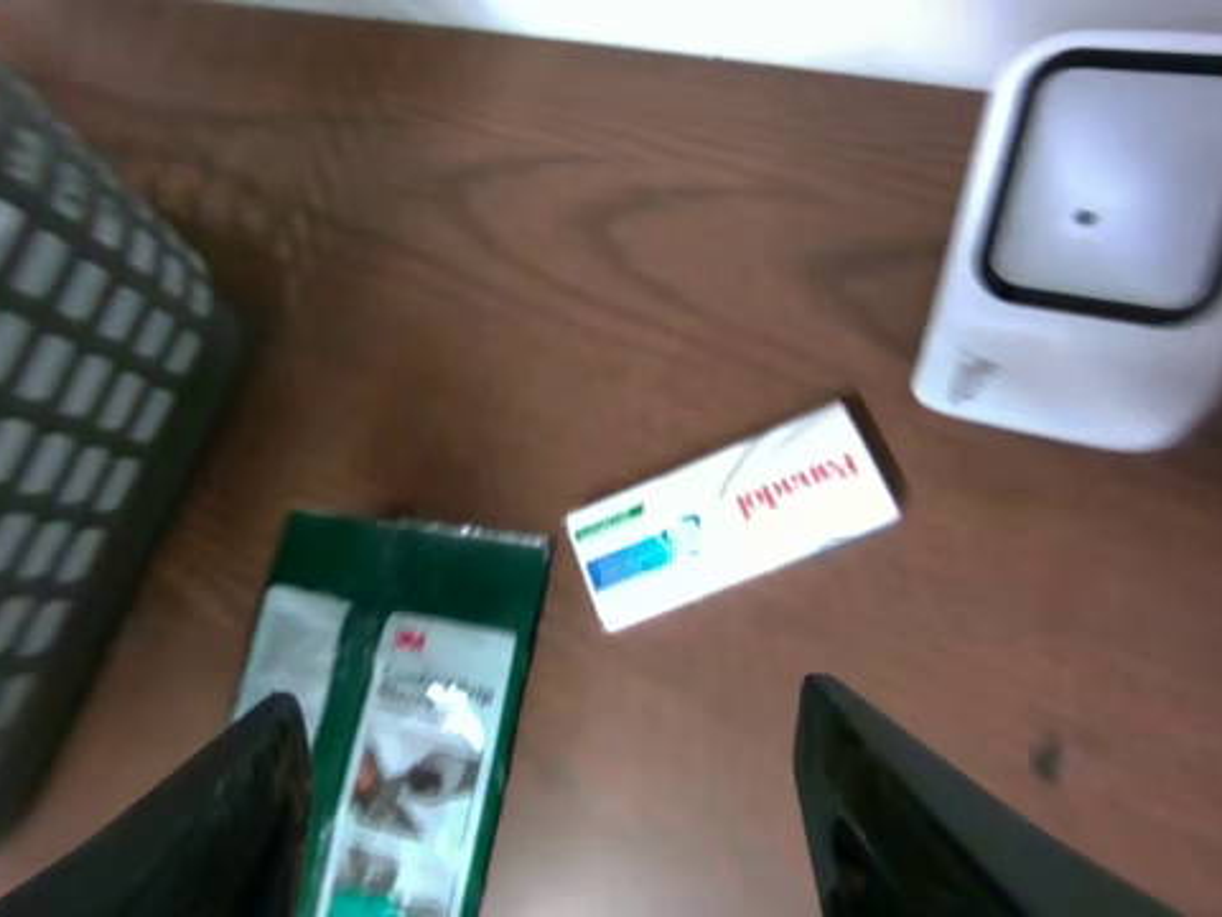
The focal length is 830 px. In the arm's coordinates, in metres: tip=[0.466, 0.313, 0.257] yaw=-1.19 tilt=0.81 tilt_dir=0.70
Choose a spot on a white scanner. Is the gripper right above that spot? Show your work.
White scanner: pixel (1146, 126)
Spot straight below the gripper: (732, 745)
Offset right in the image: about 0.154 m
Offset up in the image: about 0.194 m
Image right, in the arm's axes = (cos(yaw), sin(yaw)) = (cos(-1.19), sin(-1.19)) = (0.372, -0.928)
Image up, in the arm's axes = (-sin(yaw), cos(yaw)) = (0.928, 0.372)
Move = offset right * image right + offset up * image up = 0.154 * (0.372, -0.928) + 0.194 * (0.928, 0.372) = (0.237, -0.071) m
Target = tip + move = (0.466, 0.313) + (0.237, -0.071) = (0.703, 0.242) m
Length of the move = sqrt(0.237^2 + (-0.071)^2) = 0.247 m
Lined up (within 0.02 m)? 0.247 >= 0.02, so no
